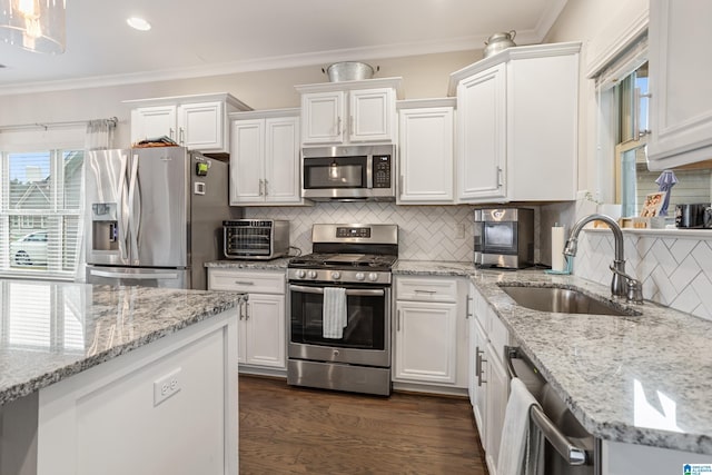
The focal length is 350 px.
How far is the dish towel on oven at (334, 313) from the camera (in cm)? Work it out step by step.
Edges: (334, 287), (334, 339)
Physical span ≈ 37.6 cm
Span in pixels = 339 − 287 = 52 px
Distance = focal length × physical span ÷ span in pixels = 350 × 37.6 ÷ 52 = 253.1 cm
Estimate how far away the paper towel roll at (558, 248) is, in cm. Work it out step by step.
Edges: (558, 226), (558, 271)
Physical span ≈ 28.4 cm
Span in pixels = 271 − 226 = 45 px
Distance = focal length × physical span ÷ span in pixels = 350 × 28.4 ÷ 45 = 220.9 cm
